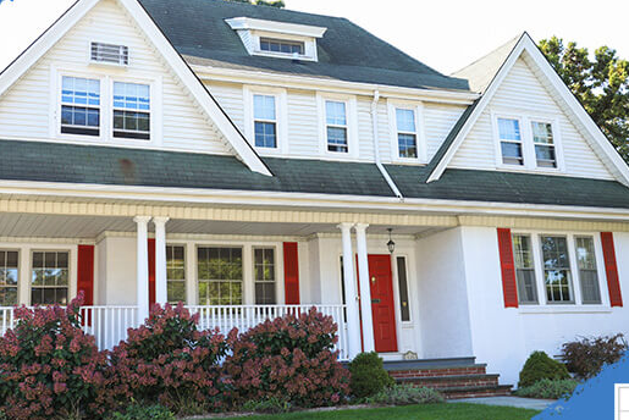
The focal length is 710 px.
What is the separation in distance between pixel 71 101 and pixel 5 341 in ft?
15.1

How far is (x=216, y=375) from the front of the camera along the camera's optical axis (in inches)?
448

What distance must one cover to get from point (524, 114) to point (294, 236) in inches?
247

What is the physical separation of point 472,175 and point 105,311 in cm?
838

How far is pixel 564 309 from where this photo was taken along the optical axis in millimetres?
15725

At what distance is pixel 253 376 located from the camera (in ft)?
37.1

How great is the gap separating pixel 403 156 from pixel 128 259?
6.48 meters

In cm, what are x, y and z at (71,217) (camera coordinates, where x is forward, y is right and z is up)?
(1271, -440, -14)

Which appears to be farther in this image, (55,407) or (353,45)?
(353,45)

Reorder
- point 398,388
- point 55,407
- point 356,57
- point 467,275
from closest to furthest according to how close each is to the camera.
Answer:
1. point 55,407
2. point 398,388
3. point 467,275
4. point 356,57

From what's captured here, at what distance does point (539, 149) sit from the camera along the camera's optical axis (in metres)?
17.1

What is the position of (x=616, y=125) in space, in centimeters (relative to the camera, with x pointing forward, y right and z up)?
(2796, 1185, 334)

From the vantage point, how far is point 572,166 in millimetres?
17224

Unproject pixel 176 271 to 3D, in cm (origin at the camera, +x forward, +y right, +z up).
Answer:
(1479, -290, -129)

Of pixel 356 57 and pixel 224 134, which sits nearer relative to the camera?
pixel 224 134

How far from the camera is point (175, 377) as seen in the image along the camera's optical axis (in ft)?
35.7

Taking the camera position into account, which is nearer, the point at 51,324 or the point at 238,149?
the point at 51,324

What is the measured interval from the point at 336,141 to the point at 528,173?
15.3ft

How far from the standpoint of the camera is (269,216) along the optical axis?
1365 centimetres

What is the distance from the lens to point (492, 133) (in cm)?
1655

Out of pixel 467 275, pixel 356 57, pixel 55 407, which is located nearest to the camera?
pixel 55 407

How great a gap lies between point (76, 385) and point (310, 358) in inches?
151

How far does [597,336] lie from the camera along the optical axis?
52.1ft
